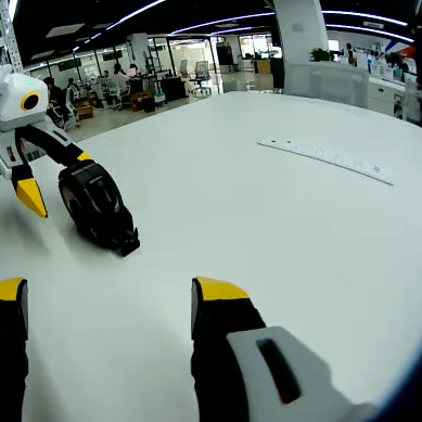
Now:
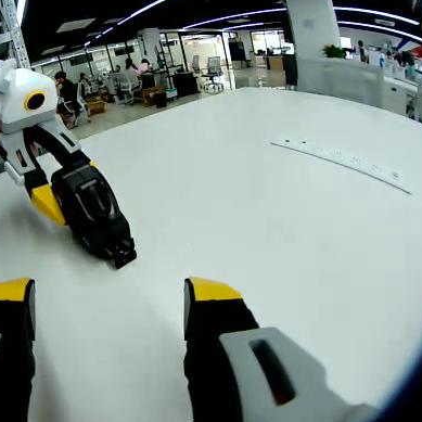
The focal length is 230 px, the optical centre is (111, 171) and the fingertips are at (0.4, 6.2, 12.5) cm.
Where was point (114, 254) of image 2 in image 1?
[120, 243]
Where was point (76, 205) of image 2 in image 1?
[86, 199]
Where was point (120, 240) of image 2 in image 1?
[125, 230]
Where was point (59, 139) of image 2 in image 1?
[52, 135]
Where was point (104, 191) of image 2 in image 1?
[110, 185]
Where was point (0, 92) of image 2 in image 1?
out of view
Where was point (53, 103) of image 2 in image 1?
[45, 105]
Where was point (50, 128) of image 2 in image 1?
[42, 127]
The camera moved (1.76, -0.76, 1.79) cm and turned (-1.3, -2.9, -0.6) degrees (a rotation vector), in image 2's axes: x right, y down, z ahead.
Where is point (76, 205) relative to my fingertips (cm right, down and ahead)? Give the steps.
In image 1: (86, 199)
Lens distortion: small
Without the rotation = (86, 199) rotated by (1.3, 2.9, 0.6) degrees = (98, 193)
Shift in x = 98 - 76 = 22 px
Pixels from centre = 98 - 111 = -13 px
Depth = (focal length × move right - pixels from centre × move ahead) / shift = (230 × 1.76 - (-13) × 1.79) / 22 = (404.8 - (-23.27)) / 22 = 428.07 / 22 = 19.5 cm
Right of the camera = (x - centre x) × depth / focal length = (76 - 111) × 19.5 / 230 = -3.0 cm
Down from the camera = (y - centre y) × depth / focal length = (205 - 171) × 19.5 / 230 = 2.9 cm
Offset = (right, down, depth) - fingertips = (-3.0, 2.9, 19.5) - (0.4, 6.2, 12.5) = (-3.4, -3.3, 7.0) cm
Between the fingers? no
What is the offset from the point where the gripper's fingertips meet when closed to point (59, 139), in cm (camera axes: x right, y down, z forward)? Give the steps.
In image 1: (52, 135)
Lens distortion: small
Without the rotation = (52, 135) rotated by (1.3, 2.9, 0.6) degrees = (64, 130)
Shift in y = 130 - 139 = -9 px, too small to triangulate
Depth ≈ 28.4 cm
Right of the camera ≈ -6.6 cm
Down from the camera ≈ -4.1 cm
Offset = (right, down, depth) - fingertips = (-6.6, -4.1, 28.4) - (0.4, 6.2, 12.5) = (-7.0, -10.3, 15.9) cm
Between the fingers? no
